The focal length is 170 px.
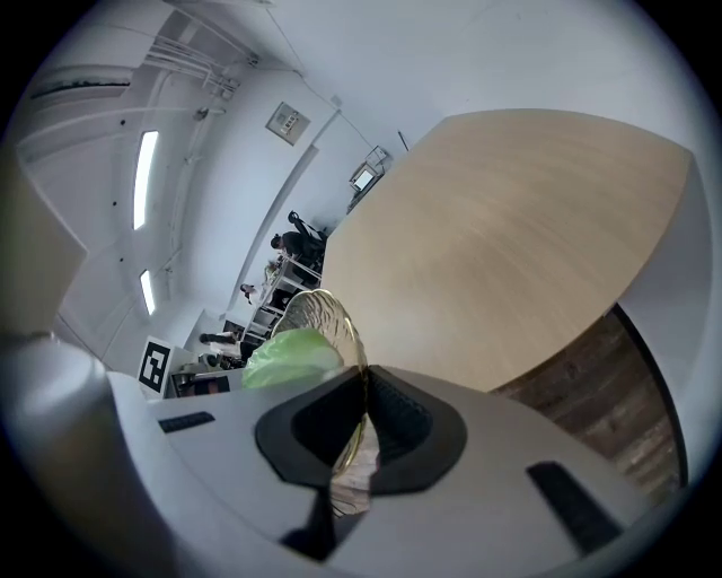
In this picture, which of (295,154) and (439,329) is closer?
(439,329)

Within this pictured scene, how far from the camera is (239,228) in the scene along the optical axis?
277.8 centimetres

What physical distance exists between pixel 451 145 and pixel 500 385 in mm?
712

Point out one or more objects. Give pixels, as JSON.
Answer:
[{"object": "vegetable", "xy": [292, 353]}]

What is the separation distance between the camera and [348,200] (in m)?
2.799

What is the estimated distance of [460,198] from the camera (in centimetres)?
33.5

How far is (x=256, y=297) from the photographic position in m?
3.077

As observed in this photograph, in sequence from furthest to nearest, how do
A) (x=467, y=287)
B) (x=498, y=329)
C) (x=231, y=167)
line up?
(x=231, y=167) → (x=467, y=287) → (x=498, y=329)

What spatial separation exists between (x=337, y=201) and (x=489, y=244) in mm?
2994

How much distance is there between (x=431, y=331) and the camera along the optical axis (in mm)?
259

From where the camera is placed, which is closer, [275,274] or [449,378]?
[449,378]

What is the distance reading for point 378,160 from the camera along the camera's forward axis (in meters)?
2.305

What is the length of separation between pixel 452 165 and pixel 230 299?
17.293 ft

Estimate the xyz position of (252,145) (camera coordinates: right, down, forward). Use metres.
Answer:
(-1.766, -2.192, 1.901)

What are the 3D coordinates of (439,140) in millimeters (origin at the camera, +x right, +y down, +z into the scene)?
(311, -610, 552)

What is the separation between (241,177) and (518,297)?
3.551 meters

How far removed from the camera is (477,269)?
24.2 cm

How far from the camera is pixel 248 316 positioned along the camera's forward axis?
4.292 m
